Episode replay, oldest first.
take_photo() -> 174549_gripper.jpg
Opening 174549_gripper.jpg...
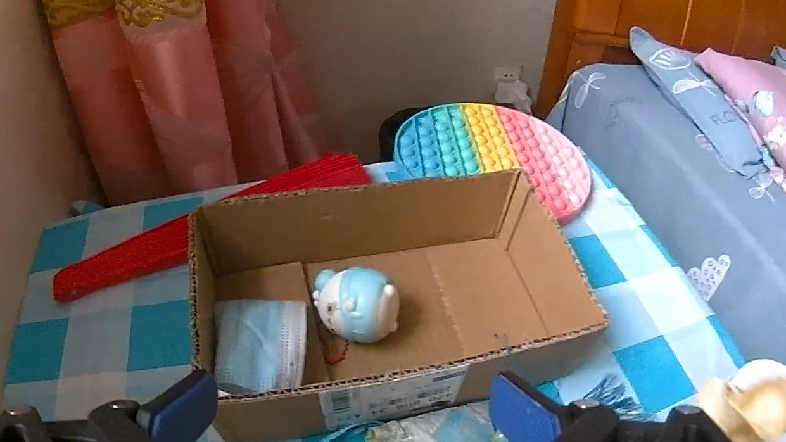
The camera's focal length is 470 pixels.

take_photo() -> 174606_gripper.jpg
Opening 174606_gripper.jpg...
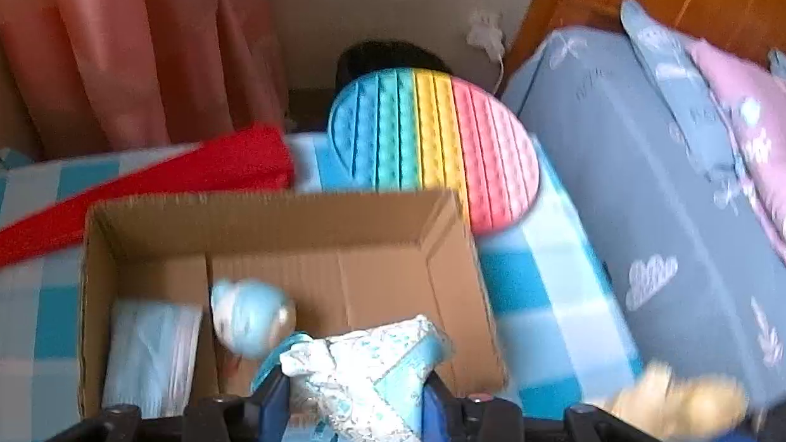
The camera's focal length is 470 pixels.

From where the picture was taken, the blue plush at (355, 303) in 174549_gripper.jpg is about 0.269m away.
